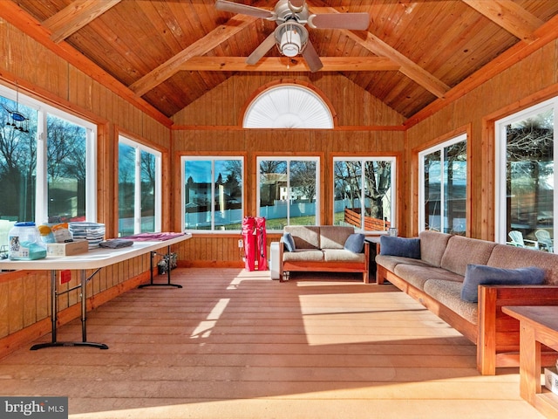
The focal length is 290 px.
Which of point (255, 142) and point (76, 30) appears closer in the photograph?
point (76, 30)

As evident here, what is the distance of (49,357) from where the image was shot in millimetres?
2406

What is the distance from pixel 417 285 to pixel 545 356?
3.99 ft

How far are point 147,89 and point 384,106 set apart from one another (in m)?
4.54

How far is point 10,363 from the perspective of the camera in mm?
2307

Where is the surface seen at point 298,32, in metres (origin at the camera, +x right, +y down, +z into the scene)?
(0.20, -1.82, 2.98)

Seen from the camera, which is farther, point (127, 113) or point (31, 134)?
point (127, 113)

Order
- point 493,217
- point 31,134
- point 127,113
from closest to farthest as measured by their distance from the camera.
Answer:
point 31,134 → point 493,217 → point 127,113

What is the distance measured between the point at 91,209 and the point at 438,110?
5.48 metres

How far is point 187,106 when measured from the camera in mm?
6074

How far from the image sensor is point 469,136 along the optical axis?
405cm

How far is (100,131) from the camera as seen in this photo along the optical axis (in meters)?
3.84

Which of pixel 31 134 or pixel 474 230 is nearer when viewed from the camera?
pixel 31 134

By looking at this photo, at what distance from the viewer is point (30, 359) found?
7.79ft

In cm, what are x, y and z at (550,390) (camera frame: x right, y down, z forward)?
(176, 117, 187)

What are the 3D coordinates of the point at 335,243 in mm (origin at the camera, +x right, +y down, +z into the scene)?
(1061, 650, 5453)

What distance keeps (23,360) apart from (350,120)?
19.8 ft

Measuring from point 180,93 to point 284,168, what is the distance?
2493 mm

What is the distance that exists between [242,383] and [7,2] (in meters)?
3.62

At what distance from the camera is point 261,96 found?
6164 millimetres

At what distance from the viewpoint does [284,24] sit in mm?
2943

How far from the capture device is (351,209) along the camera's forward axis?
6141 mm

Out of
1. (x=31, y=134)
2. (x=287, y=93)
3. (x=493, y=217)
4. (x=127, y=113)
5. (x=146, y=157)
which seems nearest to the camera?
(x=31, y=134)
